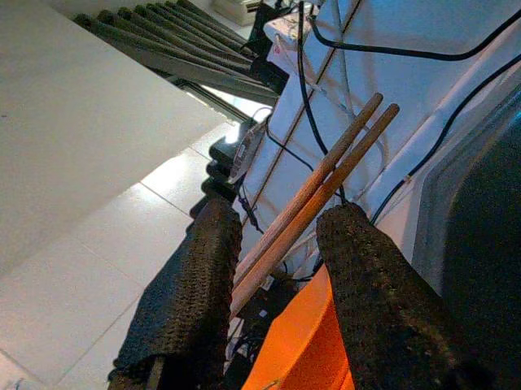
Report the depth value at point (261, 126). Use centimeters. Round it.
54 centimeters.
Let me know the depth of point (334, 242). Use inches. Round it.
4 inches.
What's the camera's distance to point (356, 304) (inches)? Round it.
3 inches.
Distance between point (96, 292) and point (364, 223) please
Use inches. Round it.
36 inches.
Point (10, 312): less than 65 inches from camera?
Yes.
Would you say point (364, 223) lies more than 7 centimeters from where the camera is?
Yes.
